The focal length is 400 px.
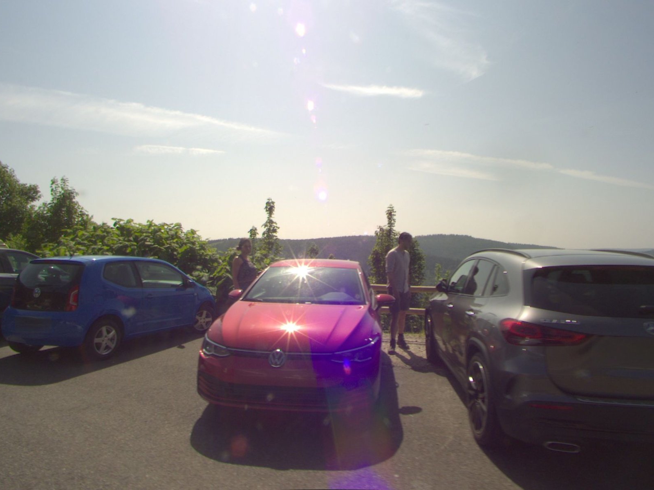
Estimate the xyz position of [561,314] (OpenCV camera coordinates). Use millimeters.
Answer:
(1573, 450, 2672)

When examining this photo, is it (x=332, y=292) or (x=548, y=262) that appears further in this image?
(x=332, y=292)

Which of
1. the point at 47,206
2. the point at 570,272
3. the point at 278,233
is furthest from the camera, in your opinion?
the point at 47,206

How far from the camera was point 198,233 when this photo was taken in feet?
36.6

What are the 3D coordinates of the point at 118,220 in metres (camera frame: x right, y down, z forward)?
(-6.07, -0.68, 11.73)

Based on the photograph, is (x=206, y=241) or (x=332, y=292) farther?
(x=206, y=241)

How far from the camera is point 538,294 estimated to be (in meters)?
2.81

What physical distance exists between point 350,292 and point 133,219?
878 cm

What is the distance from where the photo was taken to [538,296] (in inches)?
108

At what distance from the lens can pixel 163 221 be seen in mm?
11715

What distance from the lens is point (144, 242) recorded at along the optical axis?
1024 centimetres

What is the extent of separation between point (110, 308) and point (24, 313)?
1095 millimetres

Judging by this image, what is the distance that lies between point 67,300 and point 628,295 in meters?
6.39

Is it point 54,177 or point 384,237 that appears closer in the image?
point 384,237

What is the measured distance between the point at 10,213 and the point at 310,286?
29717mm

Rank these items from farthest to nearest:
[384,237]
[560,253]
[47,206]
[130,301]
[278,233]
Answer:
[47,206]
[278,233]
[384,237]
[130,301]
[560,253]

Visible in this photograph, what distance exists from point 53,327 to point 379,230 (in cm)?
1125

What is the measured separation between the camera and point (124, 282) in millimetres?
6505

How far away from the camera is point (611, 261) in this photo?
9.59 feet

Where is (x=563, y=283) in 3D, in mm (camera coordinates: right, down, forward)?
(1720, 272, 2905)

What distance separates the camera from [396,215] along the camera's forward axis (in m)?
13.8

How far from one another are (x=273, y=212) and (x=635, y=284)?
13.8m

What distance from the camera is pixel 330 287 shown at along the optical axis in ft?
21.7
